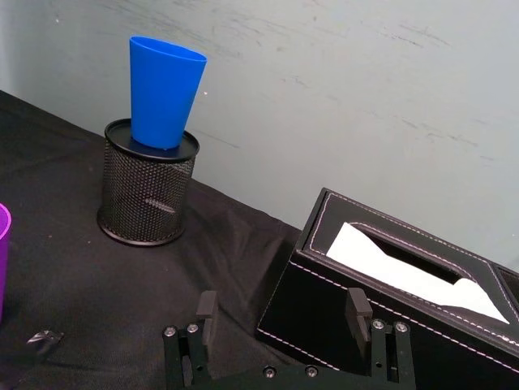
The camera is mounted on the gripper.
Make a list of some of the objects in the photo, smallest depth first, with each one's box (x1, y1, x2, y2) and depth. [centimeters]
black leather tissue box: [257, 188, 519, 390]; 23.4 cm
white tissue: [327, 223, 509, 324]; 23.9 cm
blue plastic cup: [130, 37, 207, 150]; 24.3 cm
black mesh pen holder: [97, 119, 199, 246]; 27.5 cm

